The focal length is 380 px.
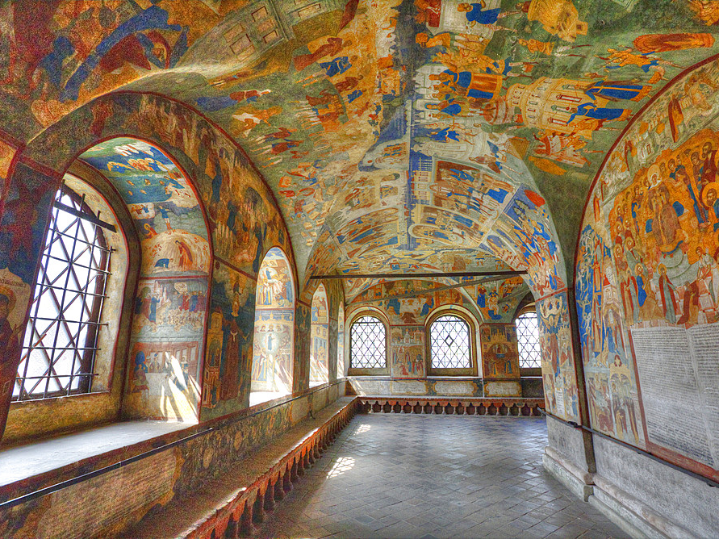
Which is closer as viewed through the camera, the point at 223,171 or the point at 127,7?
the point at 127,7

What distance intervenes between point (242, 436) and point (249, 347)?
1.48 m

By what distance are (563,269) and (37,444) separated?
823 cm

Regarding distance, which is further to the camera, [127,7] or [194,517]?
[194,517]

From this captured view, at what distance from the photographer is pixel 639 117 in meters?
4.99

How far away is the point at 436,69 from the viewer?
17.1 ft

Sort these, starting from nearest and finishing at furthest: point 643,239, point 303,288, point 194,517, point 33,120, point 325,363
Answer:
1. point 33,120
2. point 194,517
3. point 643,239
4. point 303,288
5. point 325,363

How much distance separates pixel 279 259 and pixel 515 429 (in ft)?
31.7

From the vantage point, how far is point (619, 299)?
18.4 ft

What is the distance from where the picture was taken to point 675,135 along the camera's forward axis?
4.32 meters

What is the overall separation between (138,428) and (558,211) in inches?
295

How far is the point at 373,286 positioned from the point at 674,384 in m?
14.0

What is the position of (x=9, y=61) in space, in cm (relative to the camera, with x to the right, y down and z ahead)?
(-222, -132, 239)

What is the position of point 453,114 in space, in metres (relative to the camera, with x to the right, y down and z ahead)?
(1.54, -2.56, 6.17)

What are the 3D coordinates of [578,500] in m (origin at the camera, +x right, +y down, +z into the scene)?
(3.64, 3.84, 6.23)

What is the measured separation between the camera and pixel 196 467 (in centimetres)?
494

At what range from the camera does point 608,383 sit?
5.95 metres

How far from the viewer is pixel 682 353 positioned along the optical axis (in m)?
4.27

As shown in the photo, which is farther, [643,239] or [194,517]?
[643,239]

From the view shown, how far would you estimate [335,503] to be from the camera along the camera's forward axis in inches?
234

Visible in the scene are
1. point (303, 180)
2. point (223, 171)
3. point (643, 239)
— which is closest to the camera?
point (643, 239)

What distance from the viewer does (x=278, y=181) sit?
767 centimetres

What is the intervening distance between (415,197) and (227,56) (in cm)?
631
